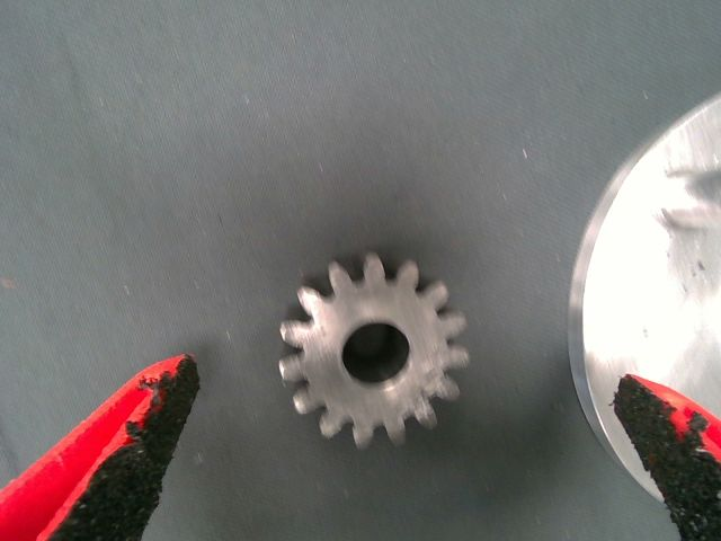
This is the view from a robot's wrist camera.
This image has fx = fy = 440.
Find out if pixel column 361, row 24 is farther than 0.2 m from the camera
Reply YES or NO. NO.
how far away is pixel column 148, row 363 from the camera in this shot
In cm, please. 11.2 cm.
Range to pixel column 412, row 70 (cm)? 11.3 cm.
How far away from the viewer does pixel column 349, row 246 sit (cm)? 11.5 cm.
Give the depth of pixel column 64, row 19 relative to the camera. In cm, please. 10.2 cm.
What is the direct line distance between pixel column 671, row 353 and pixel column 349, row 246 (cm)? 9.8 cm.
